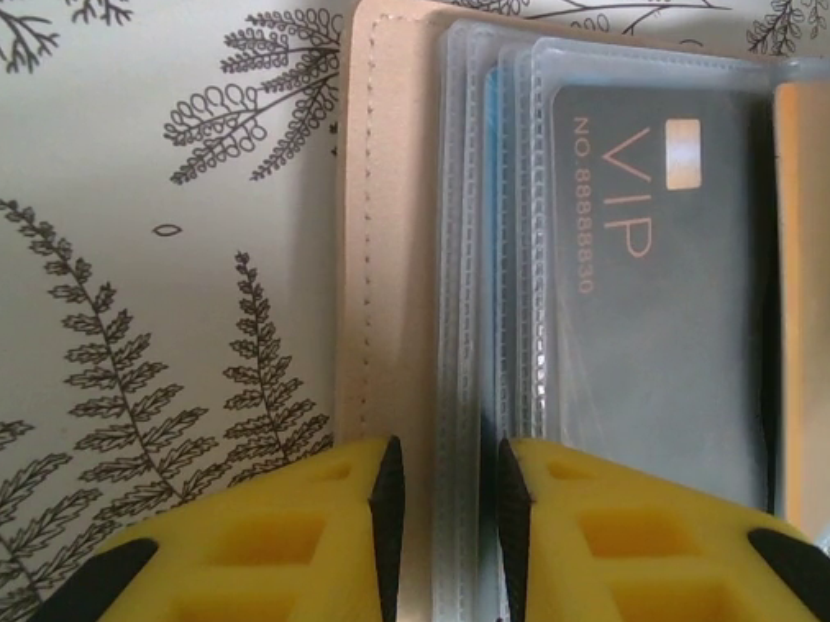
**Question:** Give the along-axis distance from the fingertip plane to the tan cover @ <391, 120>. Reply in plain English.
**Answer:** To be level with the tan cover @ <391, 120>, the gripper must still advance 2.1 centimetres.

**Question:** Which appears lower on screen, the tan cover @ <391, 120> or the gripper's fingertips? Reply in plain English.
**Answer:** The gripper's fingertips are lower in the picture.

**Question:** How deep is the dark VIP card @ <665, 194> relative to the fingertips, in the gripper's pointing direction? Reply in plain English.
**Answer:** Measured along the approach axis, the fingertips are short of the dark VIP card @ <665, 194> by 2.5 centimetres.

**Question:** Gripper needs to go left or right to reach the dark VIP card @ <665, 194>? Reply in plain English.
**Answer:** The side of the gripper that the dark VIP card @ <665, 194> is on is the right.

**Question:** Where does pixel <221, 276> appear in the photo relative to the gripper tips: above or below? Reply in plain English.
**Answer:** In the photo, pixel <221, 276> is above the gripper tips.

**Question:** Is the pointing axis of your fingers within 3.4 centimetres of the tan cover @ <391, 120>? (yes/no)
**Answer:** No.

